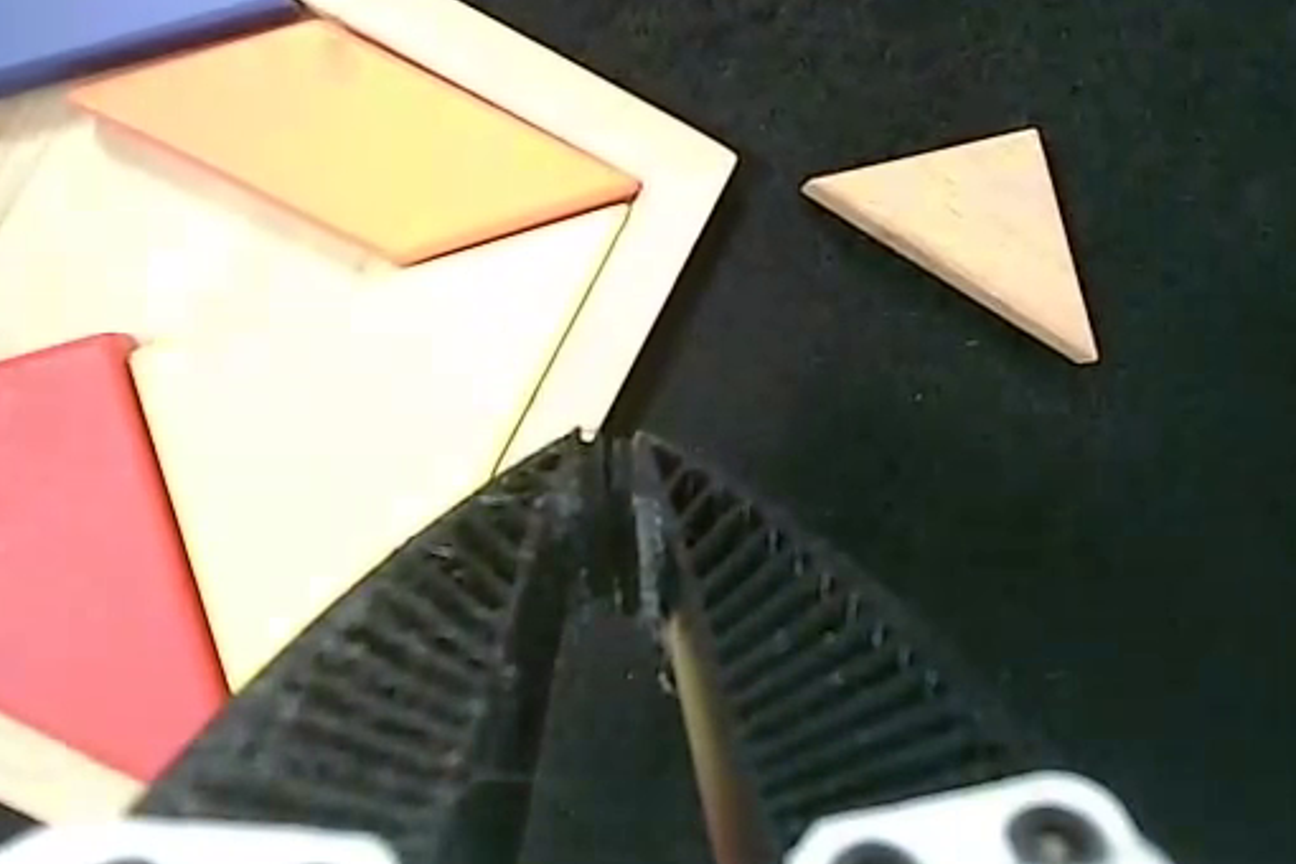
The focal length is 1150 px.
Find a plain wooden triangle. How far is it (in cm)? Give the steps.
Location: (974, 212)
Edges: (946, 279), (1037, 132)
Size in pixels = sqrt((1037 - 946)^2 + (279 - 132)^2) = 173 px
Physical size: about 2.5 cm
Depth = focal length * physical size / size in pixels = 1150 * 2.5 / 173 = 16.6 cm
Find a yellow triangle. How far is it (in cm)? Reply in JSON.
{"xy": [318, 433], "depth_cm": 16.0}
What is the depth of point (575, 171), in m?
0.163
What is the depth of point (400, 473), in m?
0.160
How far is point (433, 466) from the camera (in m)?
0.161
